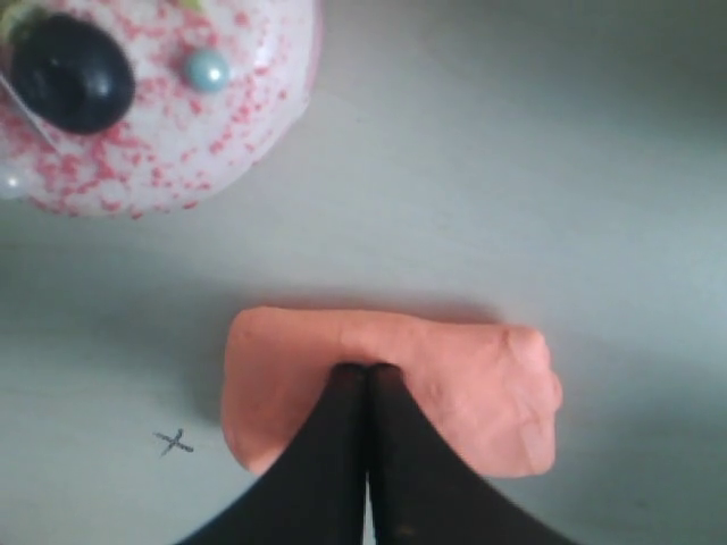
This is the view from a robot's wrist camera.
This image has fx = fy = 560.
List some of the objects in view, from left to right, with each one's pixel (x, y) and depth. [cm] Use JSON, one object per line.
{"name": "black oval object", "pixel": [67, 70], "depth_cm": 7.0}
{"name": "light blue bead", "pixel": [207, 70], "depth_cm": 7.6}
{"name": "pink cloth", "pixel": [493, 393], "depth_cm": 12.0}

